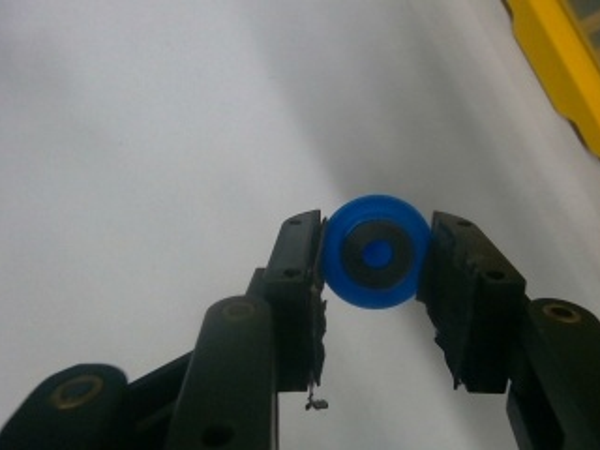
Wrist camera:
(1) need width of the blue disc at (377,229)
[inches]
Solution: Approx. 0.8 in
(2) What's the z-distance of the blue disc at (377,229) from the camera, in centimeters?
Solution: Approx. 8.4 cm
